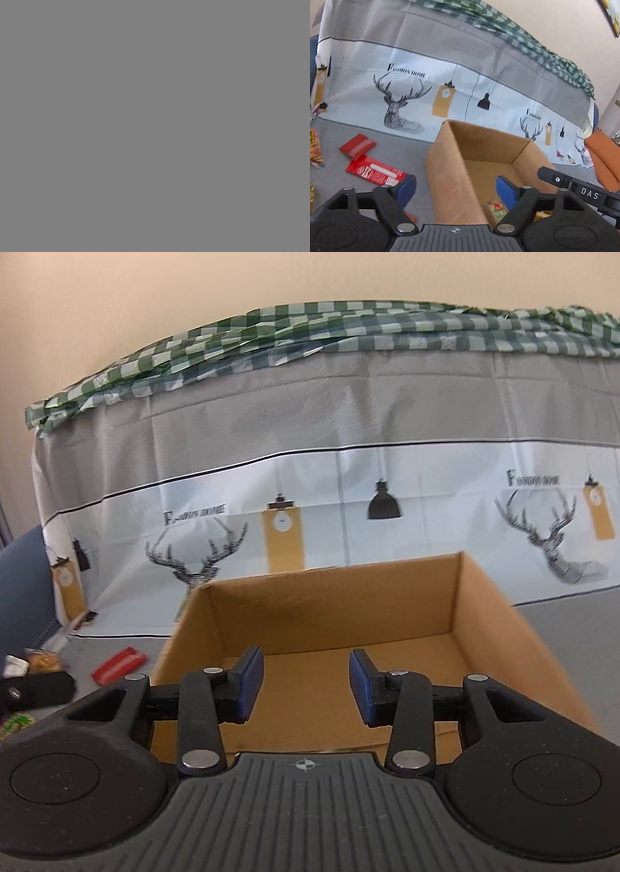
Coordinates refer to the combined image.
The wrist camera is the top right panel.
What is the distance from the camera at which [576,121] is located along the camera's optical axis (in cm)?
101.6

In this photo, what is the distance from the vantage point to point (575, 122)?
3.310 feet

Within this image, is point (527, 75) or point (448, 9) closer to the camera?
point (448, 9)

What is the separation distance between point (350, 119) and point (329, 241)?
43.7 cm

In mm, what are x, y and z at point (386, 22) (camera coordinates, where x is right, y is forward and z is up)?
(-233, 415, 326)

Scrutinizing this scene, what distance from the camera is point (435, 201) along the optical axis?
0.966ft

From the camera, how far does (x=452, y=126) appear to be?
0.357 m

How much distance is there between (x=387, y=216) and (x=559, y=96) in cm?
99.3

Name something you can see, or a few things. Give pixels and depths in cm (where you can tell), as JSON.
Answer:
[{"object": "orange cushion", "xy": [607, 158]}, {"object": "open cardboard box", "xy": [459, 181], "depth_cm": 23.8}]

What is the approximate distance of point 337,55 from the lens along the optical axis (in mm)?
375

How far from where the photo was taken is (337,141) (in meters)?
0.301

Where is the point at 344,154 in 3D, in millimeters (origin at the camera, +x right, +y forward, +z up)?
(-252, 288, -55)

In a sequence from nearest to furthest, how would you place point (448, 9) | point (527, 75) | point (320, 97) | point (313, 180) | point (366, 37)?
point (313, 180) < point (320, 97) < point (366, 37) < point (448, 9) < point (527, 75)

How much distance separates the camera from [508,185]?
0.123 meters

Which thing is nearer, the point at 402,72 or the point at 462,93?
the point at 402,72

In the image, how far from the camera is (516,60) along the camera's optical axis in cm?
65.5

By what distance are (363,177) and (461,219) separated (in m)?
0.200

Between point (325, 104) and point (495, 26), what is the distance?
632 mm
